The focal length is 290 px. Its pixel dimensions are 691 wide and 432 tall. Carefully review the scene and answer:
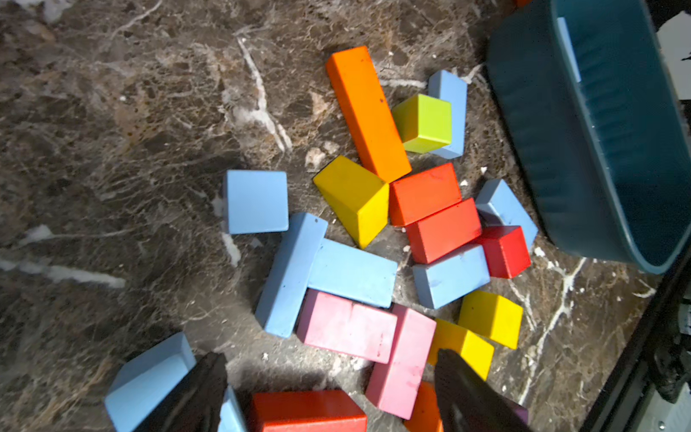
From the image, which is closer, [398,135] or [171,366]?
[171,366]

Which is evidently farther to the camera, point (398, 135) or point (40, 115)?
point (398, 135)

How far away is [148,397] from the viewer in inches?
4.53

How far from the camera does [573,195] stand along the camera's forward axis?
0.251m

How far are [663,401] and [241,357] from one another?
1.611 feet

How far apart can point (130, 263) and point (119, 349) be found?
0.126 feet

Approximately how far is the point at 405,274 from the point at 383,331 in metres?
0.045

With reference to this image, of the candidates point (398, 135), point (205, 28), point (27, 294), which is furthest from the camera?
point (398, 135)

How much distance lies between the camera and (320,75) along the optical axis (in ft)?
0.629

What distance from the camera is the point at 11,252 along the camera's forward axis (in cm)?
11.7

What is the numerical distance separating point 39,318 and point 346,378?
0.163 m

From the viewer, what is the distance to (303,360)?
0.177 m

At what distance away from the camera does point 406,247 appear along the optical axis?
0.218 m

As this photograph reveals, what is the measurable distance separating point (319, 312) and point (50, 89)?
172 millimetres

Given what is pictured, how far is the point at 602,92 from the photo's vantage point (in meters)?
0.319

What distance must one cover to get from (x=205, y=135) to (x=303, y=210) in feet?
0.232

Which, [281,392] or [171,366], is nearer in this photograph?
[171,366]

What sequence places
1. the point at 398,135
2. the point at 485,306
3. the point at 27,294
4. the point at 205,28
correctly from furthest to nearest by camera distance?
the point at 485,306
the point at 398,135
the point at 205,28
the point at 27,294

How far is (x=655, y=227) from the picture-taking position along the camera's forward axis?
0.299 meters

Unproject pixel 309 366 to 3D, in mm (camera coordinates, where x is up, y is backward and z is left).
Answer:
(-86, -179, 23)

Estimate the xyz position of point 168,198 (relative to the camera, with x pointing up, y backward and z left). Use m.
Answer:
(0.009, -0.147, 0.095)

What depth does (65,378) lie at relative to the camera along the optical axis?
12.5 cm

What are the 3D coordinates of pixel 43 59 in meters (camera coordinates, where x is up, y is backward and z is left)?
(0.070, -0.123, 0.145)
